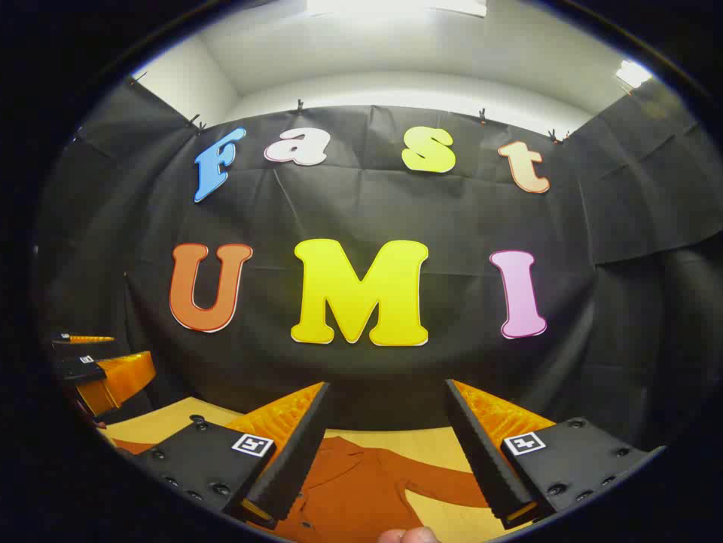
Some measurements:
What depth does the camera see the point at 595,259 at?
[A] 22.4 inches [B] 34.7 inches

[A]

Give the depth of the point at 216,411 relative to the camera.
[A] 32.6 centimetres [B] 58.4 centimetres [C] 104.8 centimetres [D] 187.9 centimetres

[B]

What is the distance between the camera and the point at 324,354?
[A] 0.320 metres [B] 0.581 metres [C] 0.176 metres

[B]

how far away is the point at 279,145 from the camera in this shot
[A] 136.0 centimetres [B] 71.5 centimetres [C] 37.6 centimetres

[B]

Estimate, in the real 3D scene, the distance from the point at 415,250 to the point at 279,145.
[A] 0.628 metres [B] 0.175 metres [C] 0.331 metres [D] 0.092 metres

[A]

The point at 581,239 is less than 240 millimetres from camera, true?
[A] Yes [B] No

[B]

